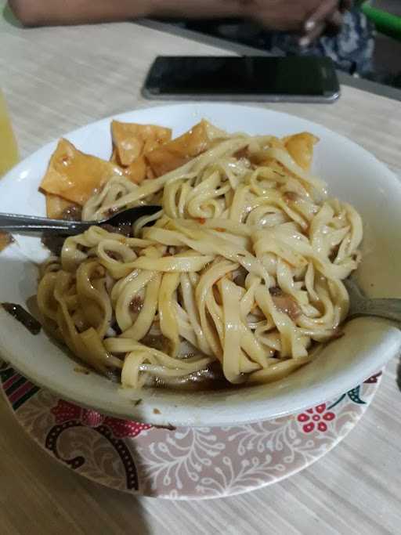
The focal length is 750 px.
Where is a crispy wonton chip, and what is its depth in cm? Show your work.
Position in the image: (76, 173)
Opposite edges: (45, 175), (121, 171)
Apparent size = √((121 - 45)² + (175 - 171)²) = 76 px
Physical size ≈ 4.3 cm
Depth = focal length × physical size / apparent size = 750 × 4.3 / 76 = 42.4 cm
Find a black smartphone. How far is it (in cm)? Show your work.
Position in the image: (243, 79)
Opposite edges: (147, 77), (337, 79)
Apparent size = √((337 - 147)² + (79 - 77)²) = 190 px
Physical size ≈ 14.1 cm
Depth = focal length × physical size / apparent size = 750 × 14.1 / 190 = 55.7 cm
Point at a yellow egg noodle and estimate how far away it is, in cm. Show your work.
Position in the image: (207, 270)
Opposite edges: (45, 319), (359, 223)
Apparent size = √((359 - 45)² + (319 - 223)²) = 328 px
Physical size ≈ 16.5 cm
Depth = focal length × physical size / apparent size = 750 × 16.5 / 328 = 37.7 cm
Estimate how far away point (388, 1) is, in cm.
73.1
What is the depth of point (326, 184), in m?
0.419
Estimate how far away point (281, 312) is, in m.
0.372
